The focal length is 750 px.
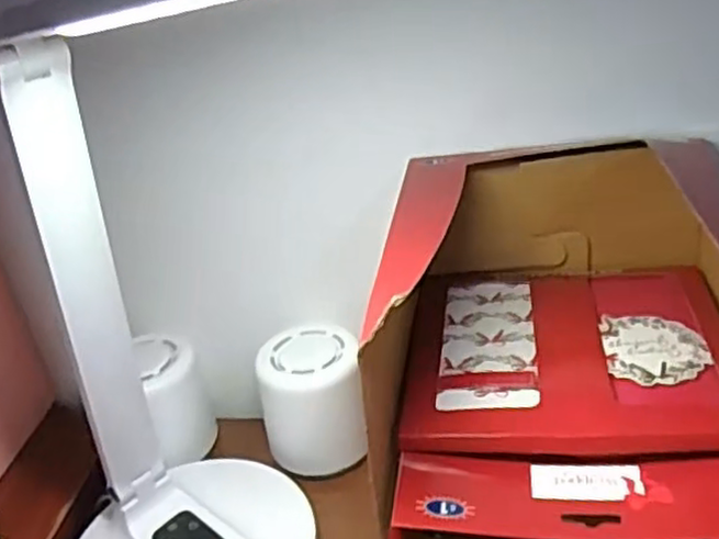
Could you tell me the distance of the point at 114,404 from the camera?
0.486 meters

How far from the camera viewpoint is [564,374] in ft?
1.415

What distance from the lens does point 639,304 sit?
0.487m

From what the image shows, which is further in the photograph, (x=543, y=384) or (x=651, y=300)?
(x=651, y=300)

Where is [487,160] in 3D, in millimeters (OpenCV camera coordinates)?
(87, -74, 504)

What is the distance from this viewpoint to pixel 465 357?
0.467m

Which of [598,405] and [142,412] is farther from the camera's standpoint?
[142,412]

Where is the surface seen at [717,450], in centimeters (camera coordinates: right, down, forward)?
(18.0, 9.1, 38.2)

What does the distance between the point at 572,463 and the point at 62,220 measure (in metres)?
0.305

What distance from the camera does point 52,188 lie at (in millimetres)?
394

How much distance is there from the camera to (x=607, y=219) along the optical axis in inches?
21.15

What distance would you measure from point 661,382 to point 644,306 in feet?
0.263

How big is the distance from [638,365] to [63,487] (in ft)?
1.393

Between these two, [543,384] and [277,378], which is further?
[277,378]

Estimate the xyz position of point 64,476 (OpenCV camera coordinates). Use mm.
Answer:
(-227, 159, 580)

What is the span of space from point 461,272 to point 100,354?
25.4 centimetres

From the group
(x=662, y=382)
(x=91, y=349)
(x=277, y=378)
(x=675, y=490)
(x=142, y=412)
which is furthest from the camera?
(x=277, y=378)

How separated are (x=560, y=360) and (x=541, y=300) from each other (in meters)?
0.072

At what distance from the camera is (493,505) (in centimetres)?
38.3

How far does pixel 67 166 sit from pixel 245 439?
34.4 cm

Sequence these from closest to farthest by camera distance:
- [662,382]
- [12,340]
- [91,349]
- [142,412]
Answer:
[662,382] < [91,349] < [142,412] < [12,340]

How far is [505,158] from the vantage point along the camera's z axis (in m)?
0.506

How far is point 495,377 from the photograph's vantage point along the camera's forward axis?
44.5cm
